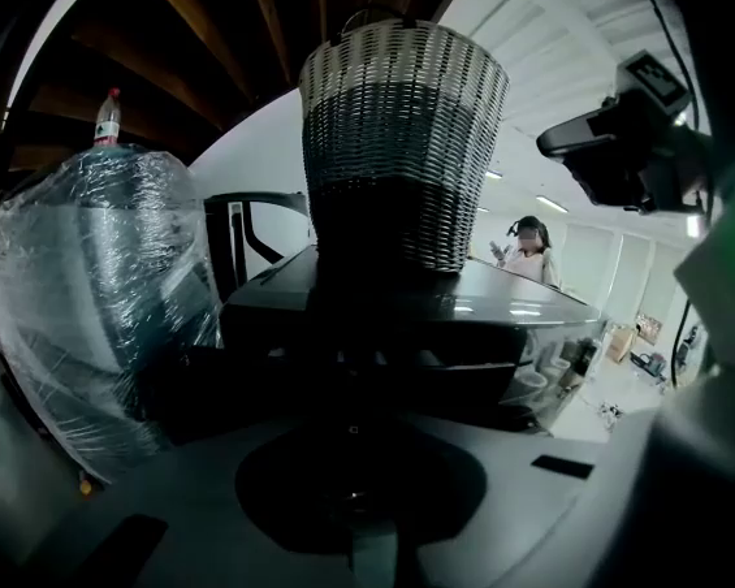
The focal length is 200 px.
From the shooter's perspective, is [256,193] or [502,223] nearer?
[256,193]

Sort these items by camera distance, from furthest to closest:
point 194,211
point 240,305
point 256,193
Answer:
1. point 256,193
2. point 194,211
3. point 240,305

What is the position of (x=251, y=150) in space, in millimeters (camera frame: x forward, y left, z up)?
(1144, 838, 1091)

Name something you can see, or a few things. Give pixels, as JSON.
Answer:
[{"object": "bottle", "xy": [107, 112]}]

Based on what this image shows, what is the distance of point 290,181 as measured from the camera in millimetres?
1284

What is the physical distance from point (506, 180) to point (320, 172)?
509.8 centimetres

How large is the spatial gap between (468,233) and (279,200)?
0.916 m

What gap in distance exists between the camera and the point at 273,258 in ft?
3.066

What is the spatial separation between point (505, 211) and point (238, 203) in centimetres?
545.4

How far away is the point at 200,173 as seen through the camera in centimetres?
112.2

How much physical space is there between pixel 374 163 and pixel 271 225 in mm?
856

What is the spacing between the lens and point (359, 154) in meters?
0.262

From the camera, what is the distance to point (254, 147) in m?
1.140

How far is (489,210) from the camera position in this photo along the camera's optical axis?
412.3 centimetres

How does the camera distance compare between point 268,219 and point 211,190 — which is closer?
point 268,219

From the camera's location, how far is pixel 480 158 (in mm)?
297

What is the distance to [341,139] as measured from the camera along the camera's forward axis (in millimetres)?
263

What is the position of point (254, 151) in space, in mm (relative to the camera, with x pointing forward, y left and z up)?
(1151, 817, 1078)
